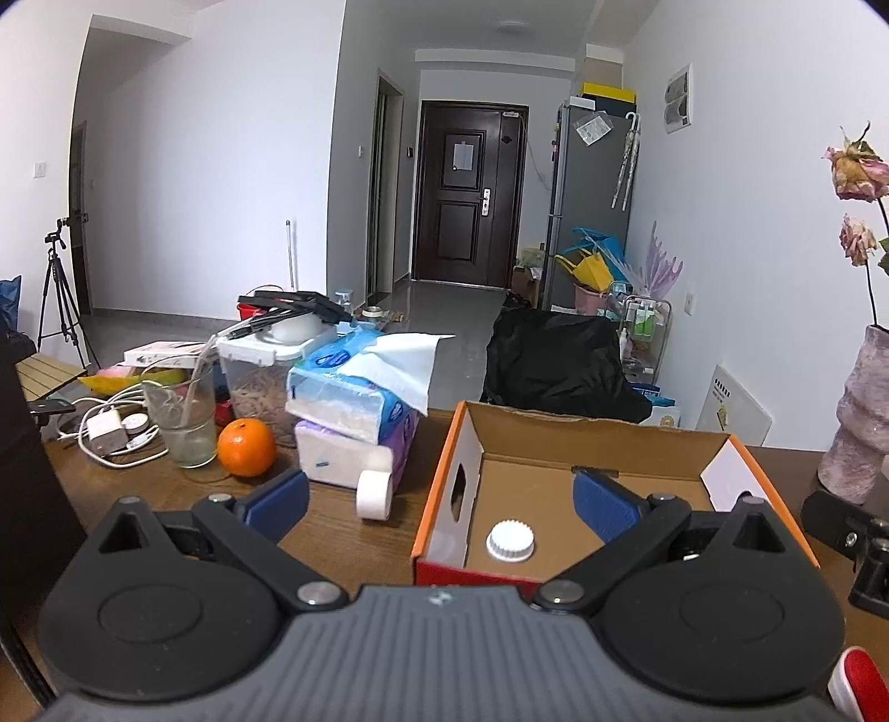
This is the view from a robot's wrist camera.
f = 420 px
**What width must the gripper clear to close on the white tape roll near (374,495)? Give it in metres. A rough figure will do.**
0.03 metres

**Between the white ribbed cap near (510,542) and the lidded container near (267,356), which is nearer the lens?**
the white ribbed cap

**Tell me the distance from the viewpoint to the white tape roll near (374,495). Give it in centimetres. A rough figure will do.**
35 centimetres

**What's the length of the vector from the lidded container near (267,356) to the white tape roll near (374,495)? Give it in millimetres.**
178 millimetres

